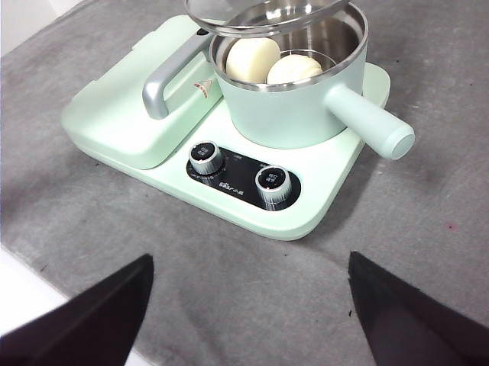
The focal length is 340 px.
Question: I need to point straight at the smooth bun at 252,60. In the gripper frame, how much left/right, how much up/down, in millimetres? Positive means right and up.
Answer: (+2, +60)

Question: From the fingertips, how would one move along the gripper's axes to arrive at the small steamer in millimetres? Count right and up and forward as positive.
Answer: (+37, +21, +221)

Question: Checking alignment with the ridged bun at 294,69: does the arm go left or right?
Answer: right

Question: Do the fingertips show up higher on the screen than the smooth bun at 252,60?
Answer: no

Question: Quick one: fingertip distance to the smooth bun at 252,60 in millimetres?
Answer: 289

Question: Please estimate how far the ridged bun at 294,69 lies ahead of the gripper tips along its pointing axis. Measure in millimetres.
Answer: 259

